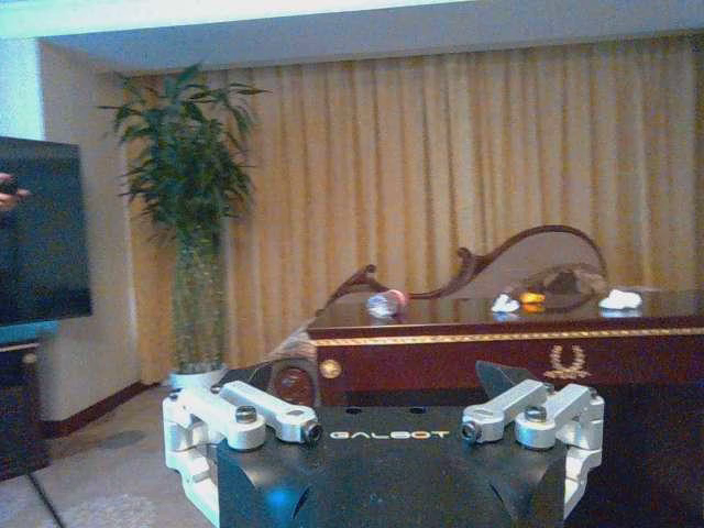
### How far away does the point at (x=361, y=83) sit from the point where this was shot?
approximately 3.11m

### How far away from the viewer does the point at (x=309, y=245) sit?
approximately 3.18m

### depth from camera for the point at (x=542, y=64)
approximately 3.04m

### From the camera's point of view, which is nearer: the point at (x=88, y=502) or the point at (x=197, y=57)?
the point at (x=88, y=502)

